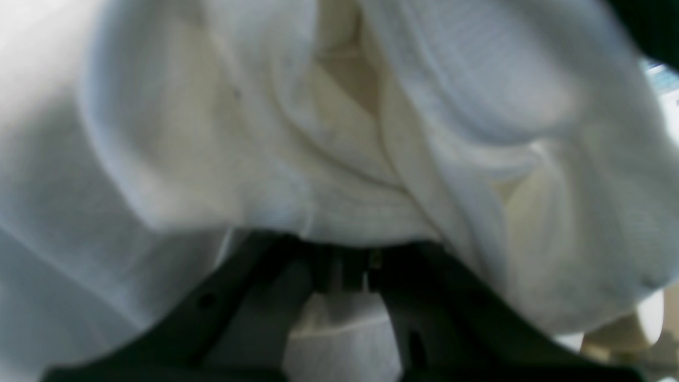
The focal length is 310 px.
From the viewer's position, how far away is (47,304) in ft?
0.255

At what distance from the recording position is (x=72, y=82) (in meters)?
0.085

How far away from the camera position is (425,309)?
2.75 inches

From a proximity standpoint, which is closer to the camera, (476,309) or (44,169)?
(476,309)

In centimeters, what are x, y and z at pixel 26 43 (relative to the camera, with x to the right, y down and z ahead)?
(-8.3, -3.9, 8.3)

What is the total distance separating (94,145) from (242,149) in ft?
0.126

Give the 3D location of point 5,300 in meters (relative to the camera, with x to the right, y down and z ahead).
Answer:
(-0.078, 0.026, 0.072)

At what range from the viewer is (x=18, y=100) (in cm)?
8.1

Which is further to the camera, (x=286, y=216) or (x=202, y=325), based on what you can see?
(x=286, y=216)

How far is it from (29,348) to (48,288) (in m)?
0.014

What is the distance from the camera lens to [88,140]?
0.085 m

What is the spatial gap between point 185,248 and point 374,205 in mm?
58

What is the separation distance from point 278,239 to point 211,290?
22 mm

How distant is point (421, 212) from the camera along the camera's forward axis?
0.096 m

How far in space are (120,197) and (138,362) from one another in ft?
0.181

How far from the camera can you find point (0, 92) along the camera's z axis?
7.9cm

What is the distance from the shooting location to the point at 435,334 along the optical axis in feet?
0.215

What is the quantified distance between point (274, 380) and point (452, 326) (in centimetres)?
3.6

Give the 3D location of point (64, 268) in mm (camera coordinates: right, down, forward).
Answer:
(-73, 21, 83)

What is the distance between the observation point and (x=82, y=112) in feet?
0.277
